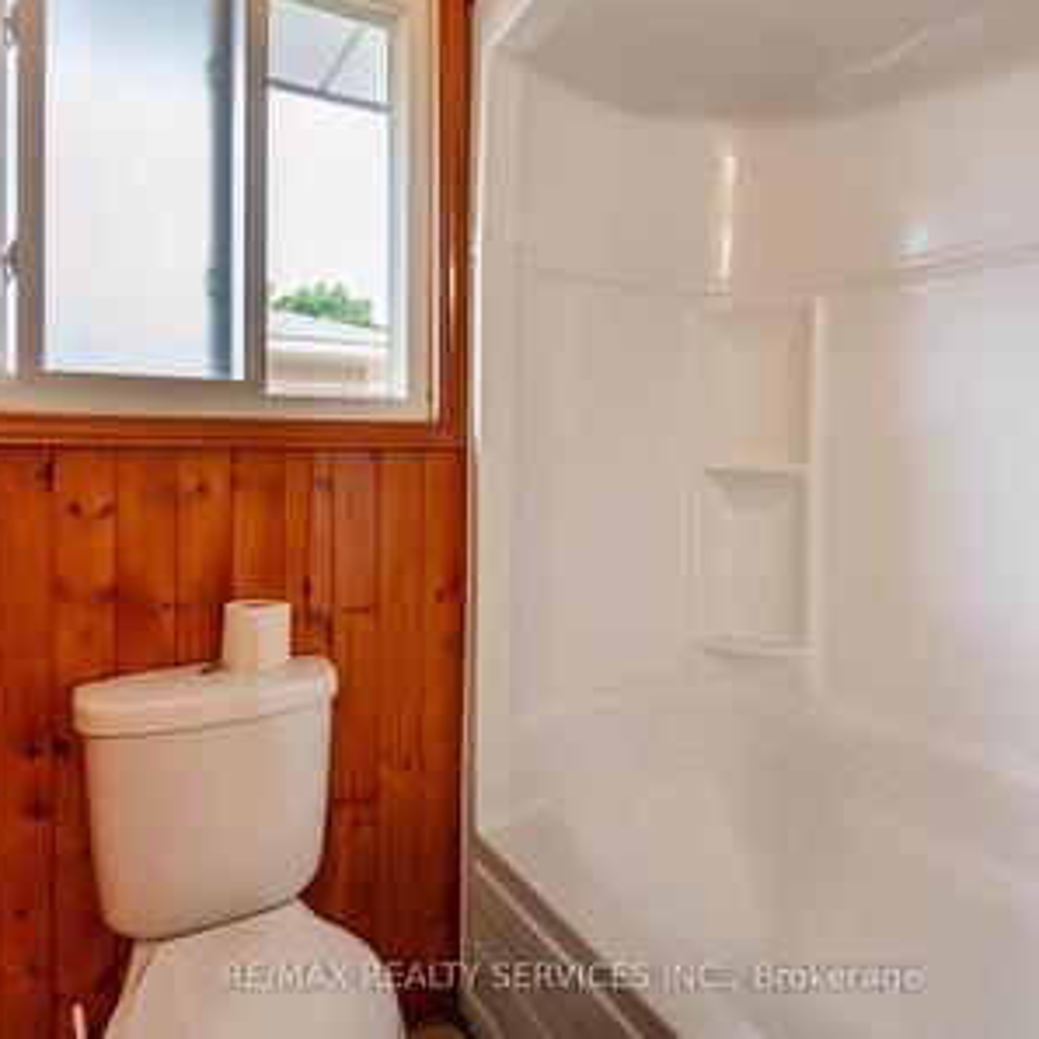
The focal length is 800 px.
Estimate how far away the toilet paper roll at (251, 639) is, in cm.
131.6
